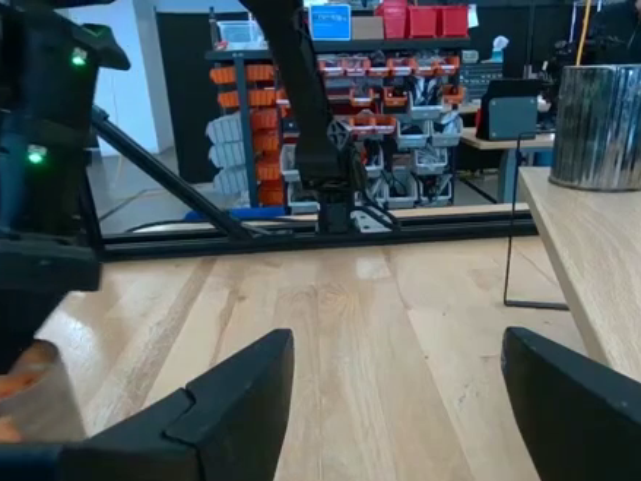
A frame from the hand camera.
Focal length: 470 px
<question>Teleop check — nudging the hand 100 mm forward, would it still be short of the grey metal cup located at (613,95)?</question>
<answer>yes</answer>
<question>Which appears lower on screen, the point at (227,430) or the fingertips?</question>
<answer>In the image, the point at (227,430) appears lower than the fingertips.</answer>
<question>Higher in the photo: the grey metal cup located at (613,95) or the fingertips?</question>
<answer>In the photo, the grey metal cup located at (613,95) appears higher than the fingertips.</answer>
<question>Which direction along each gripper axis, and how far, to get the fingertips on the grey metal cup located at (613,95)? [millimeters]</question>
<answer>Move the gripper 176 mm to the right, 51 mm up and 257 mm forward.</answer>
